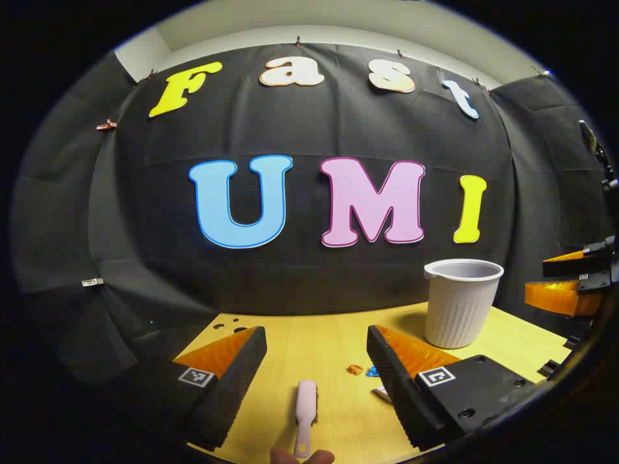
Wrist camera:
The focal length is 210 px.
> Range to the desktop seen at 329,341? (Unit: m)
0.522 metres
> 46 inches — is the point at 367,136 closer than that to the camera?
yes
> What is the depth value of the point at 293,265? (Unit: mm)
608 millimetres
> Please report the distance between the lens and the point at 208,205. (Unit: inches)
22.1 inches
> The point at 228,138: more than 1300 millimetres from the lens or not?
no
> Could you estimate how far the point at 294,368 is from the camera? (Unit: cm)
40.2 centimetres
